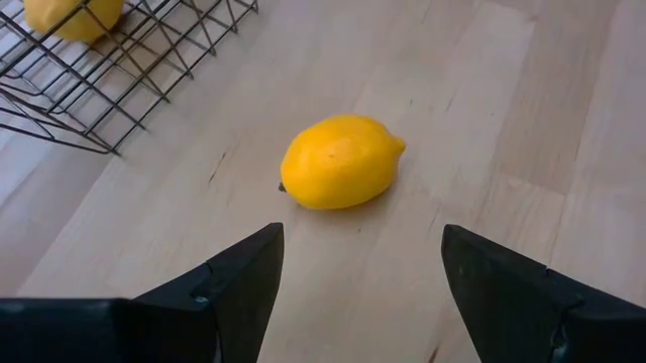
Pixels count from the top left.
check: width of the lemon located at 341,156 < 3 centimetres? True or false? False.
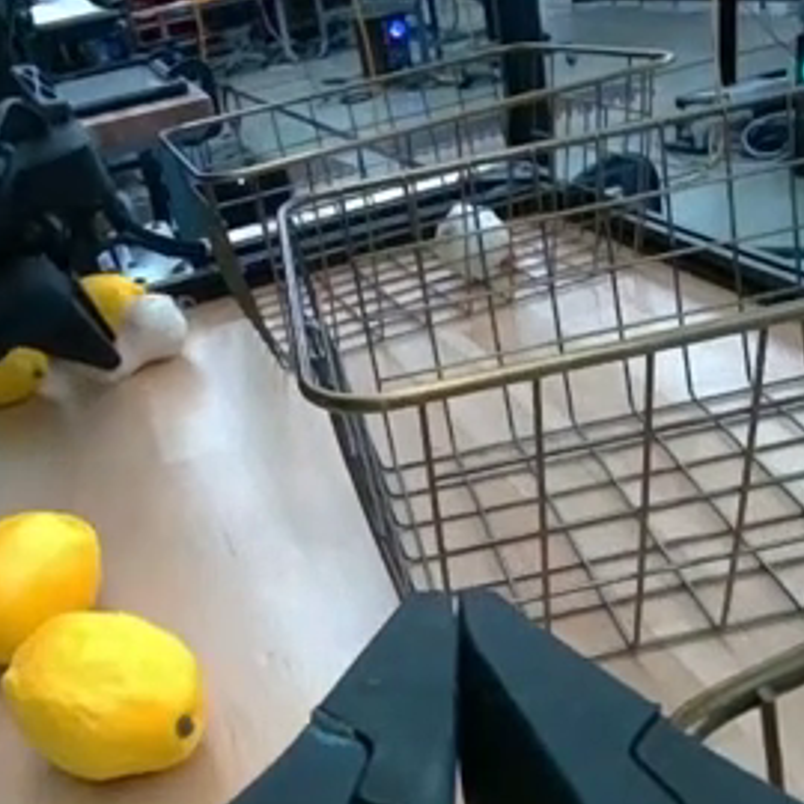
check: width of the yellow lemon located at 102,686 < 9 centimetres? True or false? True.
